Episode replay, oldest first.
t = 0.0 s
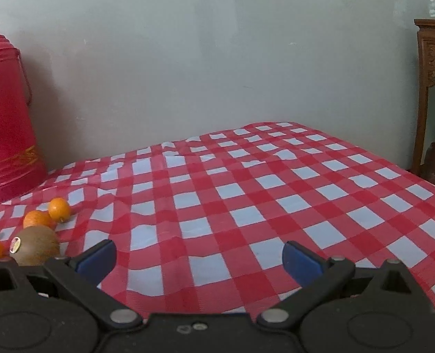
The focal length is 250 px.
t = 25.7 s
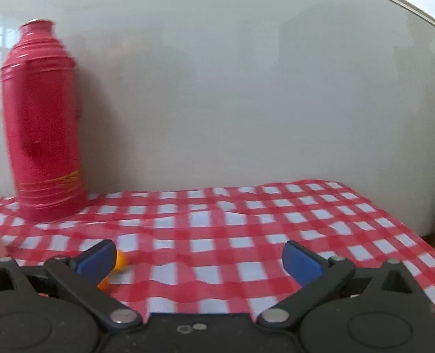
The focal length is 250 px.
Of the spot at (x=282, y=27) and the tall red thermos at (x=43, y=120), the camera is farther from the spot at (x=282, y=27).
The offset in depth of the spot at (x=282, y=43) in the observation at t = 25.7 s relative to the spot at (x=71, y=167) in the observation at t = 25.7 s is 90 mm.
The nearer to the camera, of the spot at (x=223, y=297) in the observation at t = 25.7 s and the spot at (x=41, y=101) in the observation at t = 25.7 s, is the spot at (x=223, y=297) in the observation at t = 25.7 s.
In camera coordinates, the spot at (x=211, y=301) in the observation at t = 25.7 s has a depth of 245 mm.
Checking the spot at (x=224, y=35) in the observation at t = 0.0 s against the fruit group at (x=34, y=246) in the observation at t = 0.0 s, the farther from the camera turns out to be the spot at (x=224, y=35) in the observation at t = 0.0 s.
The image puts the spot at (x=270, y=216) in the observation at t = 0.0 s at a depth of 260 mm.
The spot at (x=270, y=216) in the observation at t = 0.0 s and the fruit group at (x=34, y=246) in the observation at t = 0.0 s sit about 235 mm from each other.
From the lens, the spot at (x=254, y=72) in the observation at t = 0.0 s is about 560 mm away.
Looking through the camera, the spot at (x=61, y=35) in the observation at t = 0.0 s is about 413 mm away.
